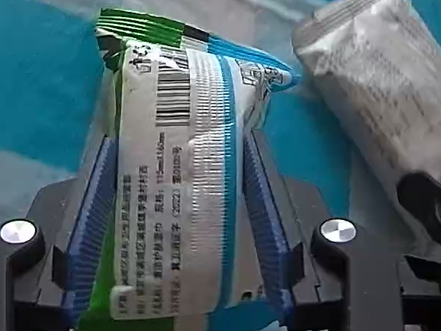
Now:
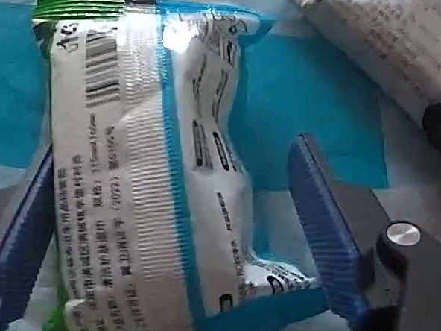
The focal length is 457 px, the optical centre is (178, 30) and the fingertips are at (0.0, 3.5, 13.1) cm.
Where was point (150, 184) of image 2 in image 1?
[207, 200]
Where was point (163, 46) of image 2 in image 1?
[228, 86]
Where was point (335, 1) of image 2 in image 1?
[341, 77]
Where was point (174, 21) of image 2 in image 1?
[233, 65]
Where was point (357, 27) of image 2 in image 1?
[354, 102]
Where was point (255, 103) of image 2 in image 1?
[270, 148]
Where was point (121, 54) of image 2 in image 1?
[193, 86]
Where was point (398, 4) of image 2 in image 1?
[387, 90]
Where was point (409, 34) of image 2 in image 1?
[391, 116]
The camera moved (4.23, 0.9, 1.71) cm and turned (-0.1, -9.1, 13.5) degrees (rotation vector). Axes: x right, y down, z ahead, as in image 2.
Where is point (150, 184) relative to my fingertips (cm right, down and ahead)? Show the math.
Same point in image 1: (207, 200)
Lens distortion: small
With the camera's turn undone = (207, 200) rotated by (0.1, 9.1, -13.5) degrees = (321, 184)
Parallax in x = 321 - 150 = 171 px
Pixels from centre = 321 - 178 = 143 px
Depth = (focal length × move right - pixels from centre × move ahead) / parallax = (457 × 4.23 - 143 × 1.71) / 171 = (1933.11 - 244.53) / 171 = 1688.58 / 171 = 9.9 cm
Right of the camera = (x - centre x) × depth / focal length = (150 - 178) × 9.9 / 457 = -0.6 cm
Down from the camera = (y - centre y) × depth / focal length = (184 - 30) × 9.9 / 457 = 3.3 cm
From the fingertips = (right, down, depth) - fingertips = (-0.6, 3.3, 9.9) - (0.0, 3.5, 13.1) = (-0.6, -0.2, -3.2) cm
Between the fingers? maybe
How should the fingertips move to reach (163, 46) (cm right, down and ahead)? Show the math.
Same point in image 1: (228, 86)
Lens distortion: small
With the camera's turn undone = (228, 86) rotated by (0.1, 9.1, -13.5) degrees = (315, 65)
Parallax in x = 315 - 163 = 152 px
Pixels from centre = 315 - 178 = 137 px
Depth = (focal length × move right - pixels from centre × move ahead) / parallax = (457 × 4.23 - 137 × 1.71) / 152 = (1933.11 - 234.27) / 152 = 1698.84 / 152 = 11.2 cm
Right of the camera = (x - centre x) × depth / focal length = (163 - 178) × 11.2 / 457 = -0.4 cm
Down from the camera = (y - centre y) × depth / focal length = (46 - 30) × 11.2 / 457 = 0.4 cm
From the fingertips = (right, down, depth) - fingertips = (-0.4, 0.4, 11.2) - (0.0, 3.5, 13.1) = (-0.4, -3.1, -1.9) cm
Between the fingers? no
